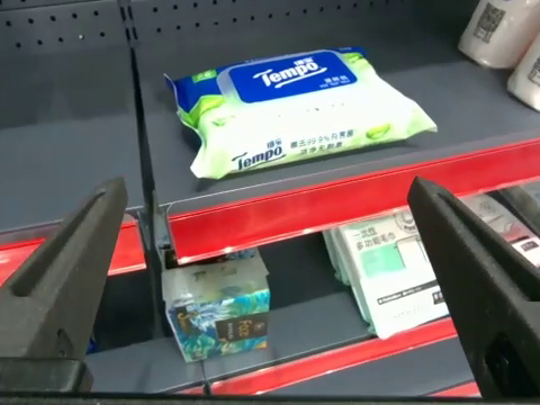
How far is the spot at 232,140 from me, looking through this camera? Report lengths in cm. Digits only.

26.9

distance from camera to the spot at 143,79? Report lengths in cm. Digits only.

40.1

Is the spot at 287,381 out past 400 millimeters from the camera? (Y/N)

Y

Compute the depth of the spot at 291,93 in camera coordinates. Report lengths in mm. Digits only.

290

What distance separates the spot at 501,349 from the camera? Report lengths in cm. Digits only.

8.4

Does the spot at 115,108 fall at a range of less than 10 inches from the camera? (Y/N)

N

